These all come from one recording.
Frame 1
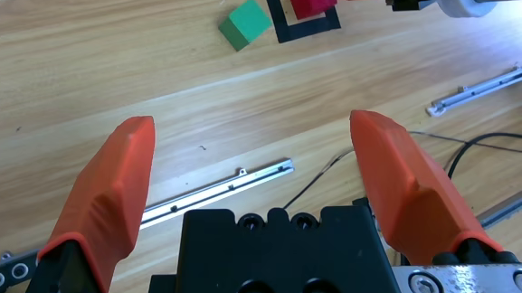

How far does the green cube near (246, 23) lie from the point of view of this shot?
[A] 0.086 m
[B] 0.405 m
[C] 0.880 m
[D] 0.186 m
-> [B]
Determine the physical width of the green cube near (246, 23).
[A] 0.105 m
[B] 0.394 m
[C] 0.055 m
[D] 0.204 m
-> [C]
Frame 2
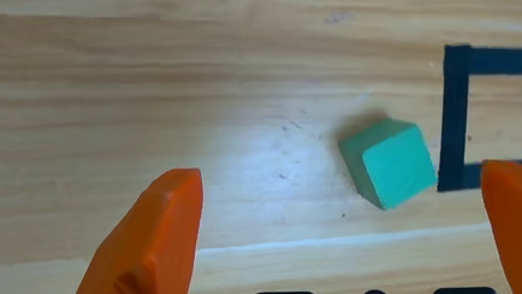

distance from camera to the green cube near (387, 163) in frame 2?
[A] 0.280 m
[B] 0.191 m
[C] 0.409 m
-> [A]
